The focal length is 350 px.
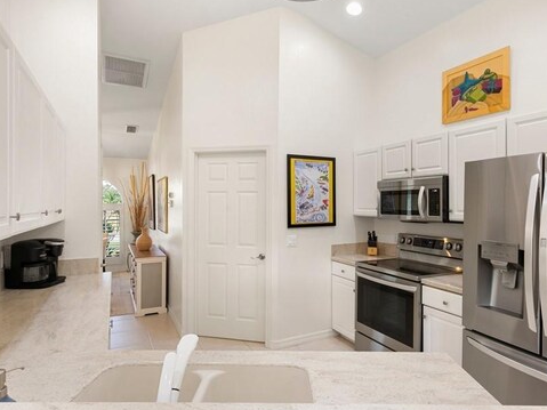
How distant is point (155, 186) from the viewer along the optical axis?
666 cm

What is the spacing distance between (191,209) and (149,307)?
1.79 meters

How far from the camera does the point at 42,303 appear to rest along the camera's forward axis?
6.81ft

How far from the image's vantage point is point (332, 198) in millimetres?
3785

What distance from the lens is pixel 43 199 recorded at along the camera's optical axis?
2.10m

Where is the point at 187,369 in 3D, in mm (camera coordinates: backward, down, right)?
(-1101, 520, -269)

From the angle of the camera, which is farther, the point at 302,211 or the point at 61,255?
the point at 302,211

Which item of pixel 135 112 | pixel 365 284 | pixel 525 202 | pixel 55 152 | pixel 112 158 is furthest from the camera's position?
pixel 112 158

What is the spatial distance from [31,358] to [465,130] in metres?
3.06

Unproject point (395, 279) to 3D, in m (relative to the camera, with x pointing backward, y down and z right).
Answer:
(-2.85, 0.62, 1.02)

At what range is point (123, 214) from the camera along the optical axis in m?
8.93

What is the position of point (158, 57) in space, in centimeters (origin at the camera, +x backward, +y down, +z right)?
(-450, -188, -146)

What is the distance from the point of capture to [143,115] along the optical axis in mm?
6668

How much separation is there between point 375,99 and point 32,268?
12.1 feet

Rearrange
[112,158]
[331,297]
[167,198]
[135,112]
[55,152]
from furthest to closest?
[112,158] > [135,112] > [167,198] > [331,297] > [55,152]

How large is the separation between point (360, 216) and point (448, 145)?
131 centimetres

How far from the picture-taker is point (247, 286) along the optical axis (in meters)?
3.72

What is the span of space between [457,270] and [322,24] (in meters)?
2.81

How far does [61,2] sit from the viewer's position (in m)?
2.78

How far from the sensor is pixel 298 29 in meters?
3.61

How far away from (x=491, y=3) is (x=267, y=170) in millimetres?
2425
